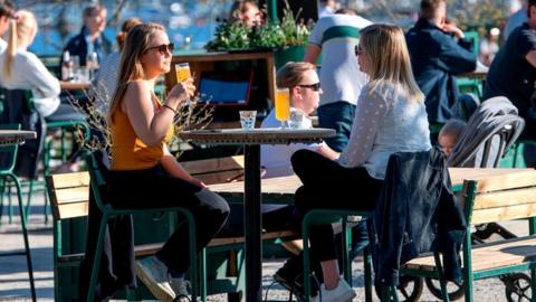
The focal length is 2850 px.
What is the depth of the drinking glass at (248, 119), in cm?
1255.0
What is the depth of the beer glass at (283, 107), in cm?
1337.6
